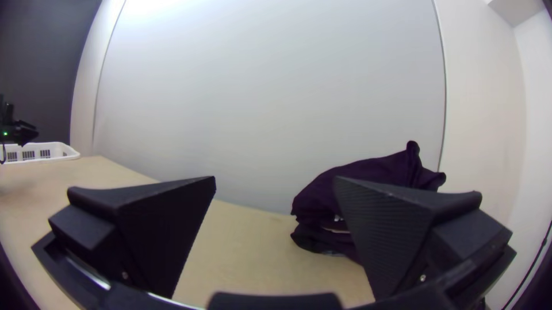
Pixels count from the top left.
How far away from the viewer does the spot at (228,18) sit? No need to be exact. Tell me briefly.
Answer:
Maybe 72 cm.
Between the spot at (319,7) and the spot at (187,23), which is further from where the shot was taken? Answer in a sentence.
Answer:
The spot at (187,23) is more distant.
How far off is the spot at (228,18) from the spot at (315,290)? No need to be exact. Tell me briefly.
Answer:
About 92 cm.
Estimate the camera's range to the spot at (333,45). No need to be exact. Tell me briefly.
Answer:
65 cm or so.
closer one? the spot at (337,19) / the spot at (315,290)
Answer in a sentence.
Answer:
Pretty sure it's the spot at (315,290).
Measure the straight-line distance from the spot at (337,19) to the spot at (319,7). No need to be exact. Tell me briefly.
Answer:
Roughly 8 cm.
